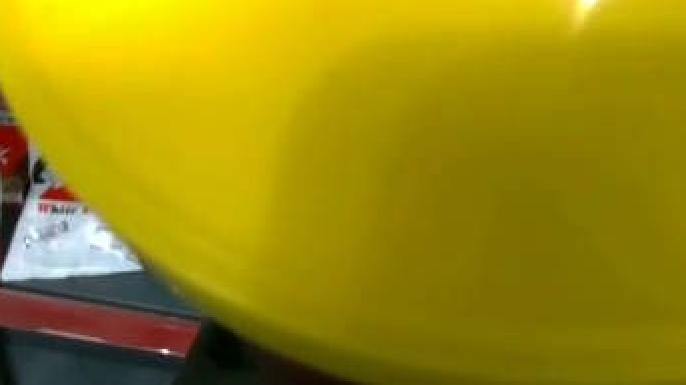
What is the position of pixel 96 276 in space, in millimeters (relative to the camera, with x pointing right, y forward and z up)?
(-246, 678, -84)

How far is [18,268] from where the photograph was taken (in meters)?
0.676

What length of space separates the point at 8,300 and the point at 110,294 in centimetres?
10.4

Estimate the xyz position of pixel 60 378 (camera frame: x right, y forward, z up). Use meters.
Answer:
(-0.427, 1.027, -0.282)

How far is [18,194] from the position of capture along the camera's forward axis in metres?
0.708

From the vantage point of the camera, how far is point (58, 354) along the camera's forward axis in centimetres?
104.4

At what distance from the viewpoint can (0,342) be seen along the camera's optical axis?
3.467 ft

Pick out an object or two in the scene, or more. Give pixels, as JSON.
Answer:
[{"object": "yellow lid", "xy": [477, 98]}]

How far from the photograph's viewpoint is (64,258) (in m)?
0.676

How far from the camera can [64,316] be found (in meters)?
0.678

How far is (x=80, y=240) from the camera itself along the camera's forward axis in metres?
0.680

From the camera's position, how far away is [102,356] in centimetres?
104.2

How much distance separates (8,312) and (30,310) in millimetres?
26
